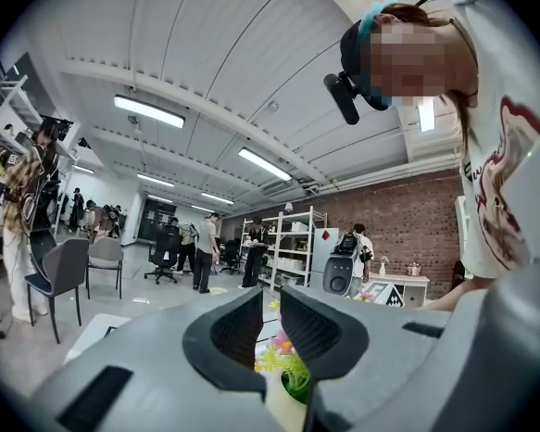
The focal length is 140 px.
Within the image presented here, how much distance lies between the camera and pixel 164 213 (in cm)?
506.4

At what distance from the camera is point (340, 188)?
3.03 m

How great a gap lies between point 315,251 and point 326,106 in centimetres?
255.8

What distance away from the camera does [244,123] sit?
202.8 cm

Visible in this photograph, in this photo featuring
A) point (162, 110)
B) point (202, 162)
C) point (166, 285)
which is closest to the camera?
point (162, 110)

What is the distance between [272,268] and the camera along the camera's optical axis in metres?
3.81

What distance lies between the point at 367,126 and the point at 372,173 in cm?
101.6

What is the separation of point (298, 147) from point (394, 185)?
210.7 centimetres

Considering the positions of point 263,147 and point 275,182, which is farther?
point 275,182

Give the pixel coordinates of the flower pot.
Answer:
(284, 403)

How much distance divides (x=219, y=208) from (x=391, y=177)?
607.3 centimetres

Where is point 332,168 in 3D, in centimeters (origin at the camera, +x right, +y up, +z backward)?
(144.5, 111.5, -302.2)

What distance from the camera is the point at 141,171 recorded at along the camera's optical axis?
3905 millimetres

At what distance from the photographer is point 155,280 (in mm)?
2179

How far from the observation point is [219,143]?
2.69 meters

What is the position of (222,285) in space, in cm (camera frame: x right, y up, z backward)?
(-113.5, -166.3, -307.0)

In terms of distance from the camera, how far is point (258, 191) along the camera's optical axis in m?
4.61

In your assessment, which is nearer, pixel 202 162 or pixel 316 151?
pixel 316 151
